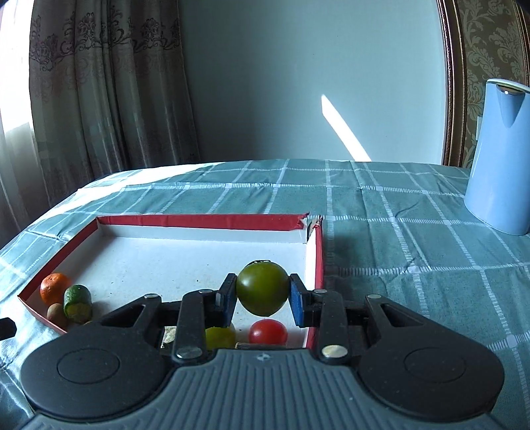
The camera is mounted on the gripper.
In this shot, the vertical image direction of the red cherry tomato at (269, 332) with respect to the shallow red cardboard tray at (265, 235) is down.
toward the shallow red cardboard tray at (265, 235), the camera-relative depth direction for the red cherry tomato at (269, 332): farther
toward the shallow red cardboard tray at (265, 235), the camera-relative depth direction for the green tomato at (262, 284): farther
